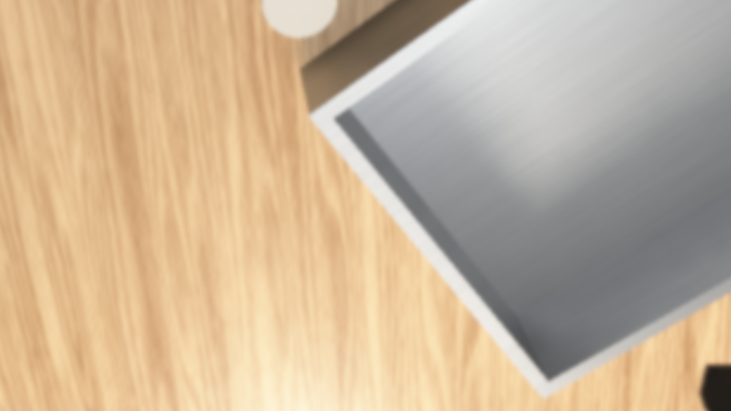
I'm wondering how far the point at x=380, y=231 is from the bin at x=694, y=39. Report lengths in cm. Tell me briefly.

About 16.0 cm apart.

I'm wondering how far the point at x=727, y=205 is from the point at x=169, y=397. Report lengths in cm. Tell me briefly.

About 28.4 cm apart.

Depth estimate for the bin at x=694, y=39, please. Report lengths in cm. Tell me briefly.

Somewhere near 42.2 cm.

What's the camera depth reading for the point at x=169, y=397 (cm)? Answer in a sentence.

The camera is 48.6 cm from the point at x=169, y=397.

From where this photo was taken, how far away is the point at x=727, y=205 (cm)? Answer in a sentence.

The camera is 45.7 cm from the point at x=727, y=205.

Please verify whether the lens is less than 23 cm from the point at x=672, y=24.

No.

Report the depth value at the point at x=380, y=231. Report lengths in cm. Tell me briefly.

Close to 45.3 cm.

